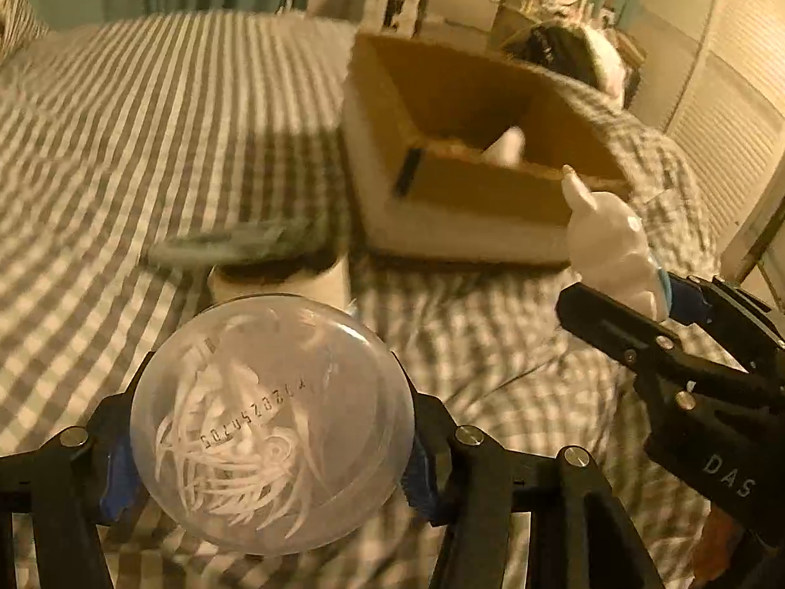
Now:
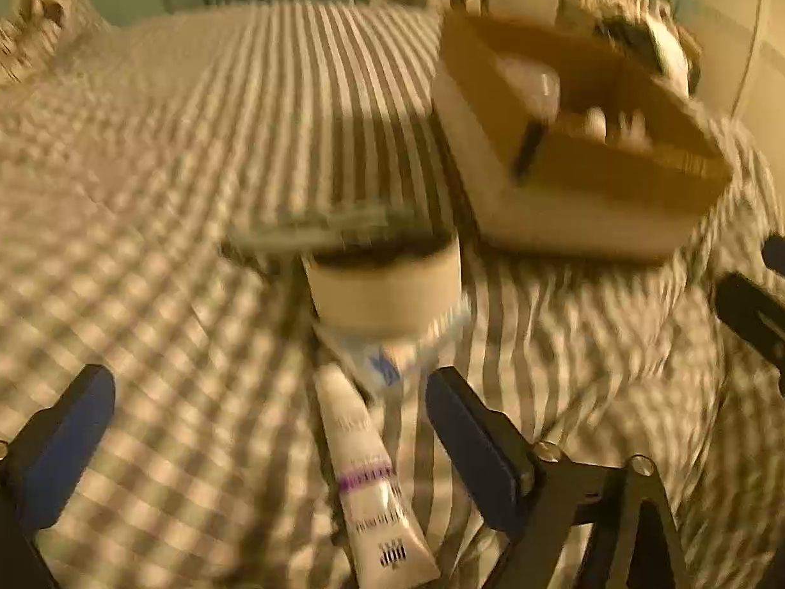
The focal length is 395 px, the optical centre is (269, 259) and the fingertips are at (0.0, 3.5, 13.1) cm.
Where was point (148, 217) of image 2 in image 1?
[77, 234]
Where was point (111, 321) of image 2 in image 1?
[47, 331]
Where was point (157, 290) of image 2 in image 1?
[85, 302]
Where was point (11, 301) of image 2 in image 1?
out of view
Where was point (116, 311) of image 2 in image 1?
[50, 322]
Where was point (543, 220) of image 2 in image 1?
[427, 235]
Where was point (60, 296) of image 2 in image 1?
[4, 311]
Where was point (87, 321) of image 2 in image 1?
[27, 332]
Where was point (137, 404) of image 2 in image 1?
[74, 401]
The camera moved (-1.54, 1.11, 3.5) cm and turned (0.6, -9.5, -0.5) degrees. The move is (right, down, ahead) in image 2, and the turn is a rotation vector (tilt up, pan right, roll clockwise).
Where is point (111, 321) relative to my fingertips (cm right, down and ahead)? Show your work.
Match in image 1: (47, 331)
Lens distortion: too large to triangulate
Depth by eye ≈ 16.5 cm
Right of the camera ≈ -7.1 cm
Down from the camera ≈ 2.8 cm
Offset = (right, down, depth) − fingertips = (-7.1, 2.8, 16.5) − (0.0, 3.5, 13.1) = (-7.1, -0.7, 3.4) cm
Between the fingers? no
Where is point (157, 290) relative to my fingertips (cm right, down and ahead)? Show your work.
Match in image 1: (85, 302)
Lens distortion: too large to triangulate
Depth by eye ≈ 19.3 cm
Right of the camera ≈ -5.6 cm
Down from the camera ≈ 1.6 cm
Offset = (right, down, depth) − fingertips = (-5.6, 1.6, 19.3) − (0.0, 3.5, 13.1) = (-5.6, -1.9, 6.2) cm
Between the fingers? no
